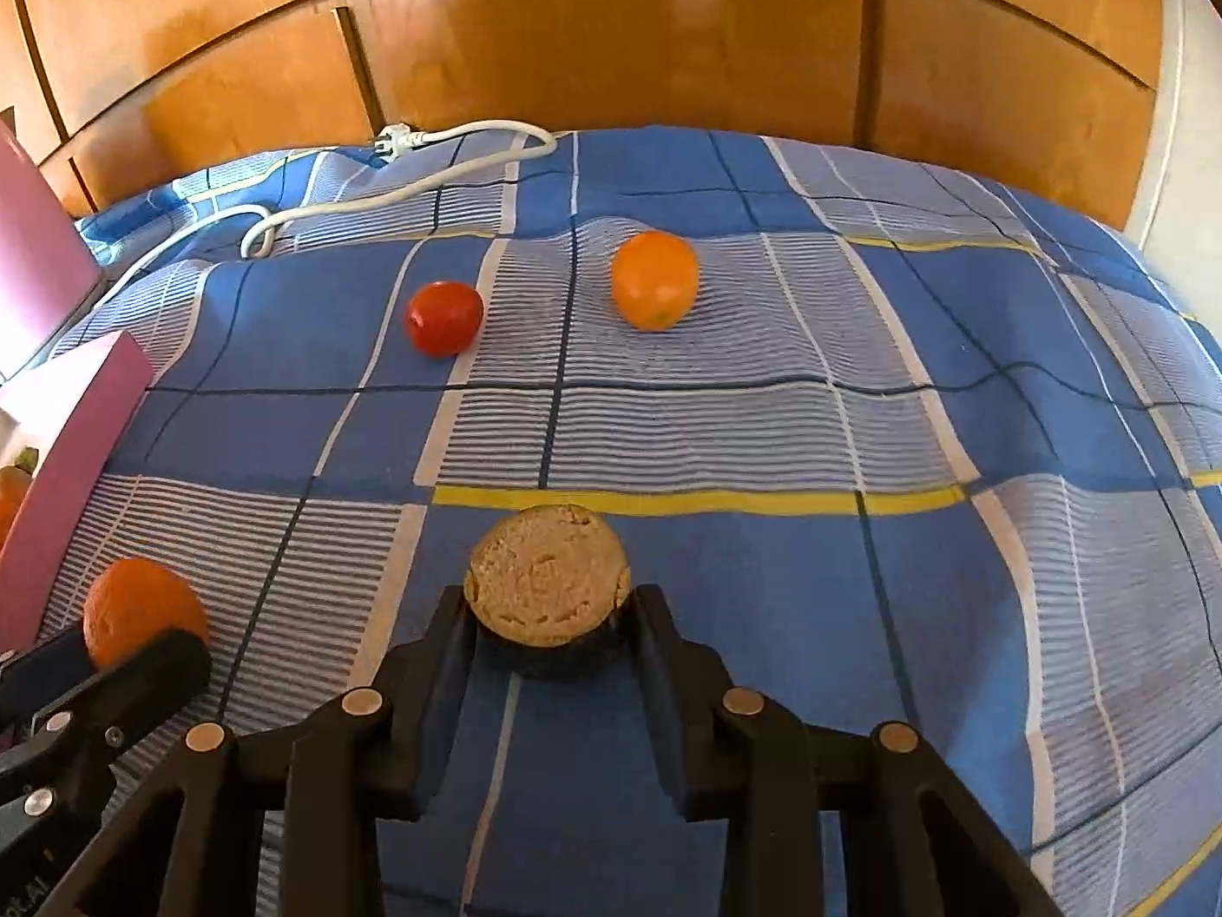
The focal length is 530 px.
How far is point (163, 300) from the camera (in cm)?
24.8
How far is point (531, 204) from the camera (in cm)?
25.4
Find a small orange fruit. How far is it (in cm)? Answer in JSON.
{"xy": [655, 273], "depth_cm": 17.5}
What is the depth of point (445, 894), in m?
0.08
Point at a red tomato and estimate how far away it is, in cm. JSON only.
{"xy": [443, 315], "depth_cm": 18.2}
